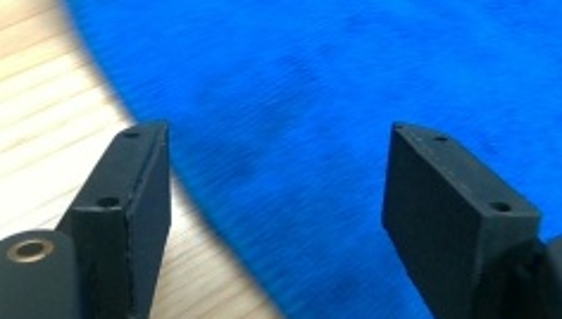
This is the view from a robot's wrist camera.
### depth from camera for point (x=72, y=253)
62 millimeters

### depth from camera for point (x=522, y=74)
168 millimeters

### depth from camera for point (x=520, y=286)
73 millimeters

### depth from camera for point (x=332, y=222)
132 millimeters

